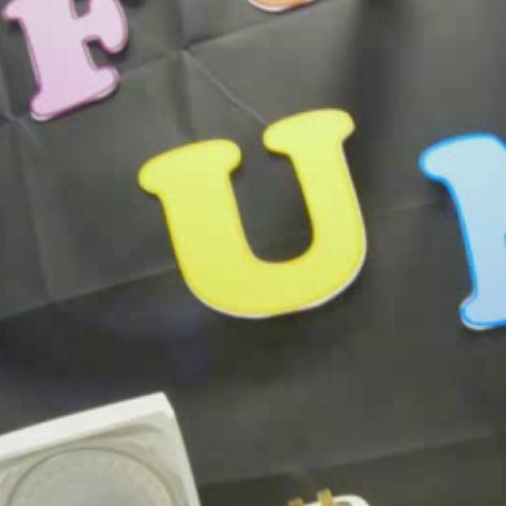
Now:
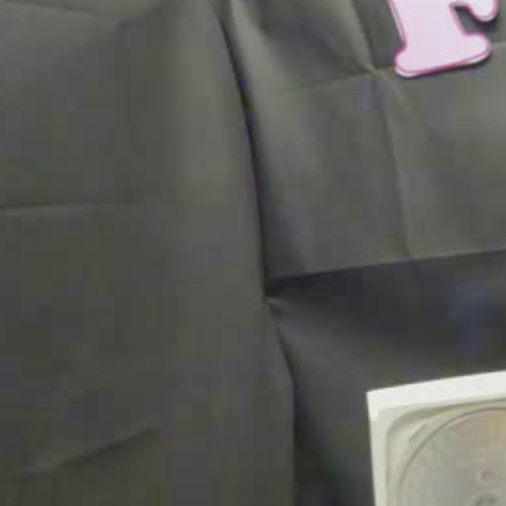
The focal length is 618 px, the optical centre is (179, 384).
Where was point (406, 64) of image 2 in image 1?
[40, 108]
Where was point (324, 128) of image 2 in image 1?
out of view
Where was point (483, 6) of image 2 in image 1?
[114, 37]
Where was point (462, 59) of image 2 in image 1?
[91, 94]
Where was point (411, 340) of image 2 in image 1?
[70, 377]
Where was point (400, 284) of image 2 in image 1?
[46, 325]
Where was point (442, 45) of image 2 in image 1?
[74, 83]
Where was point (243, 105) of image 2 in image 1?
out of view
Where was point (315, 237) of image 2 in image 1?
out of view
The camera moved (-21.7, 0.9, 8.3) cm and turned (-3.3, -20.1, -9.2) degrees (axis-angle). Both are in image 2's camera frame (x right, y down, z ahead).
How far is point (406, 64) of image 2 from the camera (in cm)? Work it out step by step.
Same point in image 1: (40, 108)
Lens distortion: too large to triangulate
Estimated depth ~ 96.2 cm
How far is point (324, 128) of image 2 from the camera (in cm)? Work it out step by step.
Same point in image 1: out of view, so can't triangulate
Estimated depth ~ 110.3 cm
